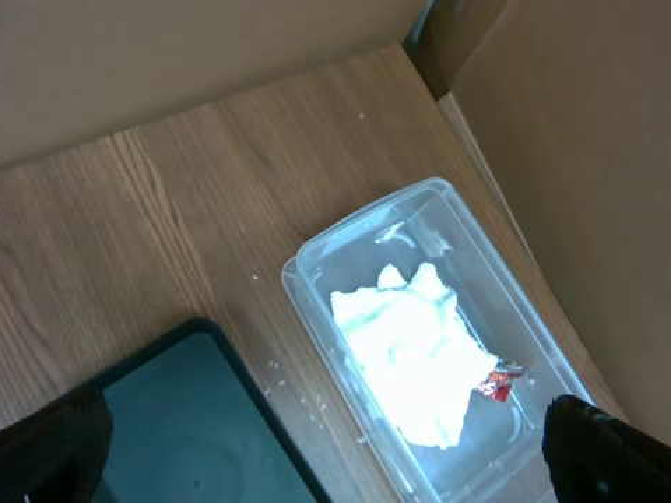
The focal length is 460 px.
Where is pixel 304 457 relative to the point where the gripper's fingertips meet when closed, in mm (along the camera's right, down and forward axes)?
(-30, 175, 364)

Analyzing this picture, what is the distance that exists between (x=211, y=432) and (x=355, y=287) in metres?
0.21

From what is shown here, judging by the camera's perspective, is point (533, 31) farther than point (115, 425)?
Yes

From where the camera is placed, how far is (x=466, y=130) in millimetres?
677

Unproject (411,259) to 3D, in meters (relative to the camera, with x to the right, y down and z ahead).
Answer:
(0.092, 0.009, 0.550)

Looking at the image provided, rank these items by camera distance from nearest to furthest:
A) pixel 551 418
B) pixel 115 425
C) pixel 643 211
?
pixel 551 418 → pixel 115 425 → pixel 643 211

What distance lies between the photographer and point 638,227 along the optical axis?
47.7cm

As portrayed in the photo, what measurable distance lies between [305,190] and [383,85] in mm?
202

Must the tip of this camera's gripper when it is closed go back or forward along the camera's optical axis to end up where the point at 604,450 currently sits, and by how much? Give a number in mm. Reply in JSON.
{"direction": "back", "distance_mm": 19}

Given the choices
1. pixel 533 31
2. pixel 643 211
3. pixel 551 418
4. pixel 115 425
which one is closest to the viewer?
pixel 551 418

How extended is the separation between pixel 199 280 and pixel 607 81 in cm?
47.1

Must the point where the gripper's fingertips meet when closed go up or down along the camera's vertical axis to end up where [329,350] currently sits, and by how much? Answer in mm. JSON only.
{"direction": "down", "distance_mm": 73}

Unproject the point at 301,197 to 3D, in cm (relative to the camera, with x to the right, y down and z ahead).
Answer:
(-4.1, -6.4, 54.5)

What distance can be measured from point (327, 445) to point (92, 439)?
41.8 cm

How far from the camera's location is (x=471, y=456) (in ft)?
1.64

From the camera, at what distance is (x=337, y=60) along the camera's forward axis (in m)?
0.62

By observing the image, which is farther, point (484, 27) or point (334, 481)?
point (484, 27)

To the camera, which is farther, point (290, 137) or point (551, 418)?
point (290, 137)

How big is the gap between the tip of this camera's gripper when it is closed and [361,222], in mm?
377

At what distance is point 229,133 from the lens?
0.55 meters

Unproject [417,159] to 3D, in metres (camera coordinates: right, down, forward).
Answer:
(0.108, -0.121, 0.604)

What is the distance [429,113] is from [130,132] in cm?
38.8

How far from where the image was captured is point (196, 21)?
426 millimetres

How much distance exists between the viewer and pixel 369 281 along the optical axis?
1.733 ft

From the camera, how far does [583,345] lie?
58.5 cm

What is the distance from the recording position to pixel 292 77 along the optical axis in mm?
593

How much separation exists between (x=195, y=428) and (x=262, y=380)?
0.08 meters
